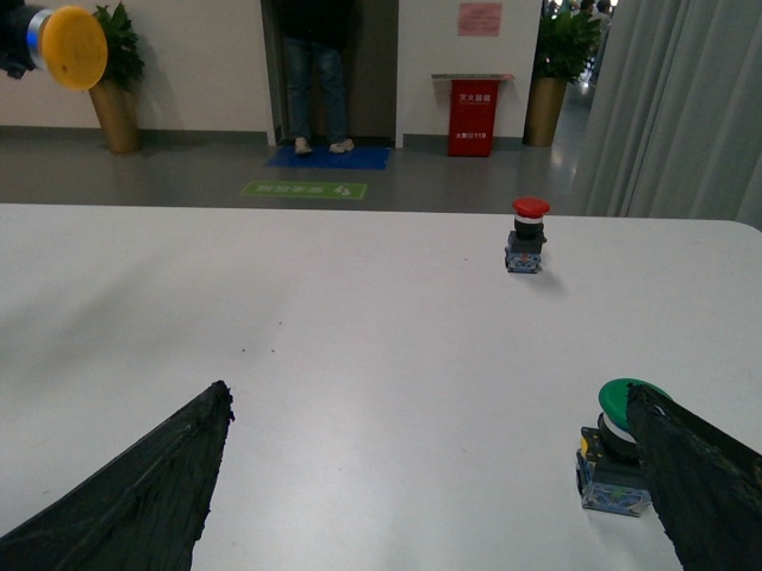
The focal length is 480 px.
In the wrist camera, up or down from the end effector centerline, how far is the green-capped button switch @ (616, 459) in centimeters? Round it.
Should be 13 centimetres down.
From the wrist camera, does the green-capped button switch @ (616, 459) show up left or right of the gripper?
From what I can see, right.
whats the distance to the red-capped button switch @ (528, 233) from the gripper fingers
[centimeters] Round it.
Distance is 42 centimetres.
What's the approach distance from the fingertips to the green-capped button switch @ (616, 459) in centimeters? Round it.
Looks like 9 centimetres.
